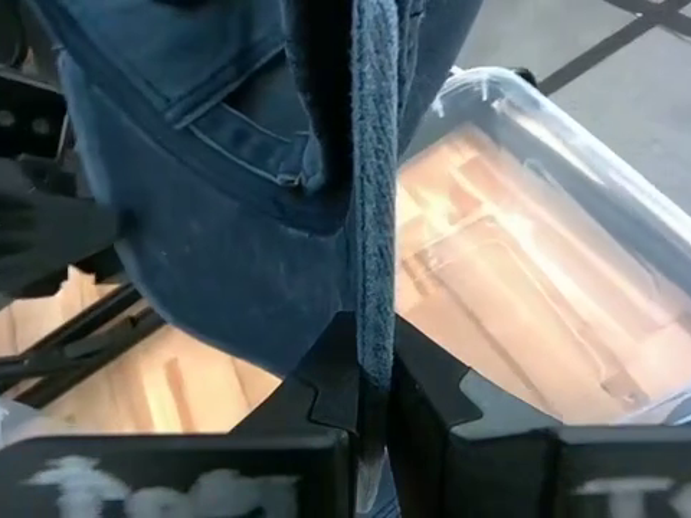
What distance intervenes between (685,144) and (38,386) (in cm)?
164.2

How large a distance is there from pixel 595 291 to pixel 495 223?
0.105 m

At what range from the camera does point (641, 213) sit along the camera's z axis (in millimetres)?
390

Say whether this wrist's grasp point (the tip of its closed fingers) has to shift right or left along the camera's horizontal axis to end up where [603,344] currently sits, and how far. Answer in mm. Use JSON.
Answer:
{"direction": "right", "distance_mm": 190}

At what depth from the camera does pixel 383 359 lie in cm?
8.2

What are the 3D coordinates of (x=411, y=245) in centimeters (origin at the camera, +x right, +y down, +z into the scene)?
(6.4, -1.4, 46.6)

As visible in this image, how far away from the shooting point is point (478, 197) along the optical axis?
0.467 meters

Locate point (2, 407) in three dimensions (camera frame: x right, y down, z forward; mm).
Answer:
(-265, 115, 349)

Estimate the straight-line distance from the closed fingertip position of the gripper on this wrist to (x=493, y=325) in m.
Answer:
0.314

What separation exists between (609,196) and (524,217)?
71mm

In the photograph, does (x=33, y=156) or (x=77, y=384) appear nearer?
(x=33, y=156)

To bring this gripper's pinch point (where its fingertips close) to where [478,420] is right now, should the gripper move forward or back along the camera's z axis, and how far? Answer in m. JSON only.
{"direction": "back", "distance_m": 0.049}

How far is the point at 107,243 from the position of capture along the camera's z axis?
0.608 ft

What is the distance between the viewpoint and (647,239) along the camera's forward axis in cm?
38.6

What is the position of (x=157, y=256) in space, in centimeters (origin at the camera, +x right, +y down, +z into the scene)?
(-7.4, -0.1, 18.3)

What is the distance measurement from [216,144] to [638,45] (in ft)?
6.259

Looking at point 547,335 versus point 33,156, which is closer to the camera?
point 33,156

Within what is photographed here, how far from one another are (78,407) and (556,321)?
0.495 metres

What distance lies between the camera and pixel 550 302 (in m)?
0.392

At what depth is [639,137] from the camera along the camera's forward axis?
142.1 centimetres

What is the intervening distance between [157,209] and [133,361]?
0.396m

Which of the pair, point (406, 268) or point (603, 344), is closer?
point (603, 344)

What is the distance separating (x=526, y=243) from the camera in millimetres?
425

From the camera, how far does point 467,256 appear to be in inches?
17.25

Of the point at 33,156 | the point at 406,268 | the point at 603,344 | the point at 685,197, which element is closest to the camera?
the point at 33,156

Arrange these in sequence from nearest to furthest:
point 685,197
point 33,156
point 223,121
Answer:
point 223,121, point 33,156, point 685,197

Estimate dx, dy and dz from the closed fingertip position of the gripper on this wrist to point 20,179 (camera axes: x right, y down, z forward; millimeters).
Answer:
(-143, -52, 80)
